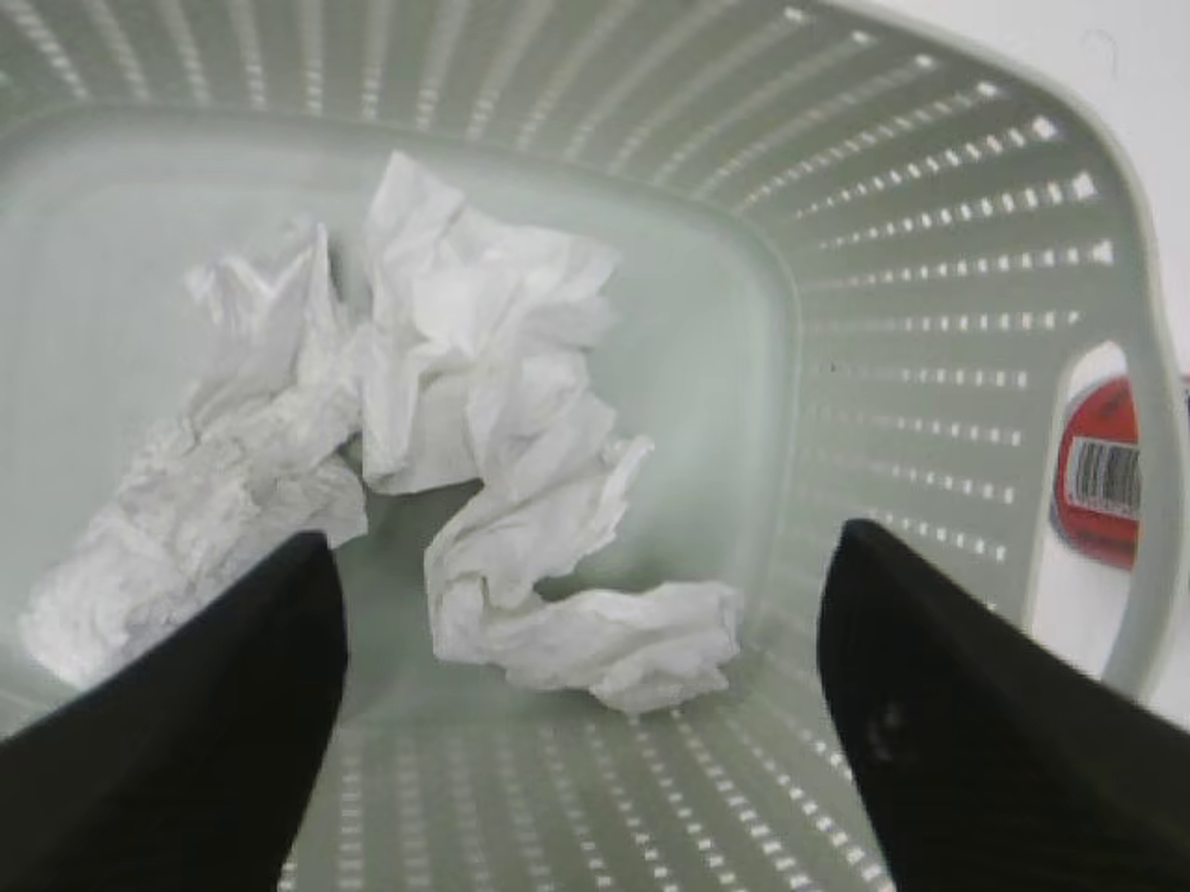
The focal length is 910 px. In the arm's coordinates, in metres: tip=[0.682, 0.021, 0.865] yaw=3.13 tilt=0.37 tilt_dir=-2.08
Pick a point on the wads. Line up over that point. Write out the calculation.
Wads: at (501, 446)
Going straight down, the gripper lands at: (519, 494)
Gap right in the picture ≈ -0.004 m
Gap up in the picture ≈ 0.011 m
Picture right, in the arm's axes = (cos(yaw), sin(yaw)) = (cos(3.13), sin(3.13)) = (-1.000, 0.012)
Picture up, in the arm's axes = (-sin(yaw), cos(yaw)) = (-0.012, -1.000)
Move = gap right * picture right + gap up * picture up = -0.004 * (-1.000, 0.012) + 0.011 * (-0.012, -1.000) = (0.004, -0.011) m
Goal = tip + move = (0.682, 0.021) + (0.004, -0.011) = (0.686, 0.010) m
Length of the move = sqrt(0.004^2 + (-0.011)^2) = 0.012 m
Already lined up (within 0.02 m)? 0.012 < 0.02, so yes
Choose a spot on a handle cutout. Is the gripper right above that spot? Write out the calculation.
Handle cutout: at (1105, 472)
Going straight down, the gripper lands at: (519, 494)
Gap right in the picture ≈ 0.147 m
Gap up in the picture ≈ -0.001 m
Picture right, in the arm's axes = (cos(yaw), sin(yaw)) = (cos(3.13), sin(3.13)) = (-1.000, 0.012)
Picture up, in the arm's axes = (-sin(yaw), cos(yaw)) = (-0.012, -1.000)
Move = gap right * picture right + gap up * picture up = 0.147 * (-1.000, 0.012) + (-0.001) * (-0.012, -1.000) = (-0.147, 0.003) m
Goal = tip + move = (0.682, 0.021) + (-0.147, 0.003) = (0.535, 0.024) m
Length of the move = sqrt((-0.147)^2 + 0.003^2) = 0.147 m
Lined up (within 0.02 m)? 0.147 >= 0.02, so no
